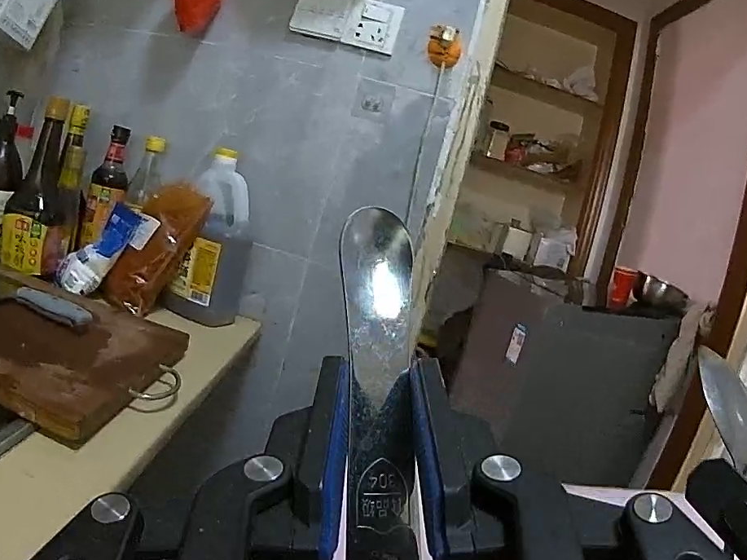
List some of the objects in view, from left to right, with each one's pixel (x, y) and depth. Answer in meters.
- glass sauce bottle: [32, 235]; 0.558 m
- glass sauce bottle: [70, 178]; 0.653 m
- glass sauce bottle: [108, 185]; 0.699 m
- brown plastic bag: [137, 280]; 0.619 m
- glass sauce bottle: [147, 179]; 0.733 m
- plastic jug: [208, 288]; 0.673 m

